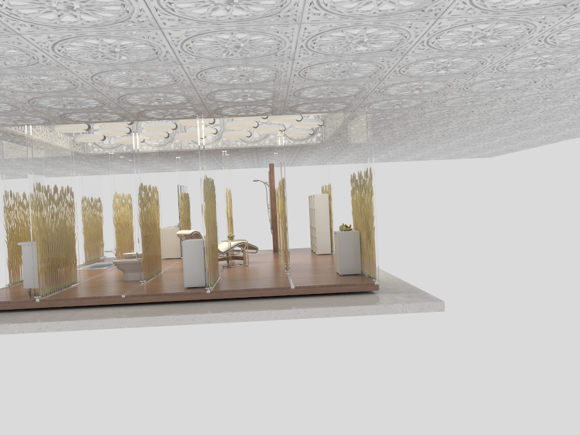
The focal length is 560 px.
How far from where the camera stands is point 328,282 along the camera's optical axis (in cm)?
859

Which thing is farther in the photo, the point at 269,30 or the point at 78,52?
the point at 78,52

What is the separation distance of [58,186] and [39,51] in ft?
13.5

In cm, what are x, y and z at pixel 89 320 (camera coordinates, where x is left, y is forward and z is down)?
(260, 728, 134)

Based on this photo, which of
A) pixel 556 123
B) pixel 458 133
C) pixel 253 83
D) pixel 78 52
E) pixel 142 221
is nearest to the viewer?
pixel 78 52

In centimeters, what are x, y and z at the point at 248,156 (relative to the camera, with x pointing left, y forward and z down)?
(127, 1706, -185)

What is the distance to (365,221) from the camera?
8.84 m

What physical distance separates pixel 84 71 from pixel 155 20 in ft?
6.19

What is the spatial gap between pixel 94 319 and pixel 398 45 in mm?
5017

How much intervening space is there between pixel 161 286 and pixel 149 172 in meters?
2.39

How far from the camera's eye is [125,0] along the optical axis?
13.9 ft

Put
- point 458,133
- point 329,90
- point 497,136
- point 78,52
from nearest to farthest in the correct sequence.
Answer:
1. point 78,52
2. point 329,90
3. point 458,133
4. point 497,136

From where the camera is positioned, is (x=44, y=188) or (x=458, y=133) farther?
(x=458, y=133)

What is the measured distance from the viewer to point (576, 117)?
11.9 metres

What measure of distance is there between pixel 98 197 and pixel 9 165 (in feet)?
17.7

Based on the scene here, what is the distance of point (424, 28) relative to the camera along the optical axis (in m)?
5.33

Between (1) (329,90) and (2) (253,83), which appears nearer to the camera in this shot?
(2) (253,83)

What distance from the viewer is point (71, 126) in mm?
11359

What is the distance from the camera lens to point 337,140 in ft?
45.7

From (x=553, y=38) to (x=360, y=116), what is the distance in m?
3.38

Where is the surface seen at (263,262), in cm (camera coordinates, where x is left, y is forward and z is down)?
(57, 1235, 99)

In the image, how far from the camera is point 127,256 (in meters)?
10.8

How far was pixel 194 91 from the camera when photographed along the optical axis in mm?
7572
